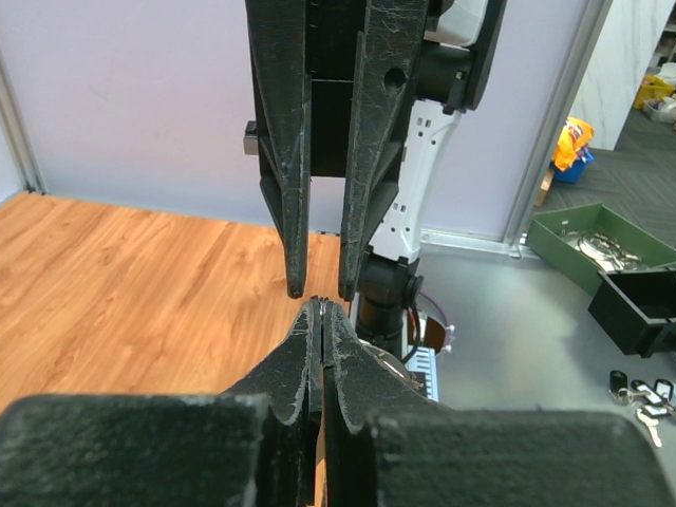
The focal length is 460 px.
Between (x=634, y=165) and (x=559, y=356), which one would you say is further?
(x=634, y=165)

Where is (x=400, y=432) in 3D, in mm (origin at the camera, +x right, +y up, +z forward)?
(5, -13, 33)

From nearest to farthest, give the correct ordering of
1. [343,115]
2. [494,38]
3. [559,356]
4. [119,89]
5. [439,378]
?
[343,115], [494,38], [439,378], [559,356], [119,89]

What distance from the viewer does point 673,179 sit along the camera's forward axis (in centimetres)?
343.3

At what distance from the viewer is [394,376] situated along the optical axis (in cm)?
8.8

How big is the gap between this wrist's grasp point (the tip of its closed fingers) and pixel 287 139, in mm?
63

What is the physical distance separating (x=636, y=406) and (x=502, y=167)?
44.3 centimetres

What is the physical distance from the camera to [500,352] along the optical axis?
0.683 metres

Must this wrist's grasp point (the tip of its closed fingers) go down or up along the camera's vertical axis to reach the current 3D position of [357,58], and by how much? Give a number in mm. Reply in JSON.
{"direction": "up", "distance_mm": 90}

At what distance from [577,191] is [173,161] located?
2.936 m

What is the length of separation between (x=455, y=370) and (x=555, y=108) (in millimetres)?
468

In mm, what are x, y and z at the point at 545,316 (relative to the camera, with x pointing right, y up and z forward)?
(342, -104, 759)

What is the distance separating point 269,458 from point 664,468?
69.5cm

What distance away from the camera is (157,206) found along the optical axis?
990 millimetres

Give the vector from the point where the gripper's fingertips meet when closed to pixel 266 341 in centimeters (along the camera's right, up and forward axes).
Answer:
(-9.8, -10.9, 51.0)

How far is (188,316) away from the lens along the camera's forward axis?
2.246ft

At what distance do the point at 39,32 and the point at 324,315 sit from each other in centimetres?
95.5

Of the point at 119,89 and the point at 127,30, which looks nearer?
the point at 127,30

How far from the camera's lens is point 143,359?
0.609 m

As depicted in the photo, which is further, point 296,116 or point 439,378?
point 439,378

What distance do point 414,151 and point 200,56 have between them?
0.478m

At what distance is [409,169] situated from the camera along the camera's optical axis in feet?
1.802

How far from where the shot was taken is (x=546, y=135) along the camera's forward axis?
795 millimetres

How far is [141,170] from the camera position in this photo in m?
0.942

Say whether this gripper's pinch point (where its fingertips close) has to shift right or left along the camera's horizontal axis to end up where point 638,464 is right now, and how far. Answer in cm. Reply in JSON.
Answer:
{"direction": "right", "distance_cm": 2.7}

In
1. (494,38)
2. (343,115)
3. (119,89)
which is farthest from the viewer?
(119,89)

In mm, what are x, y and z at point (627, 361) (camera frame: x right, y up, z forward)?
(435, -163, 690)
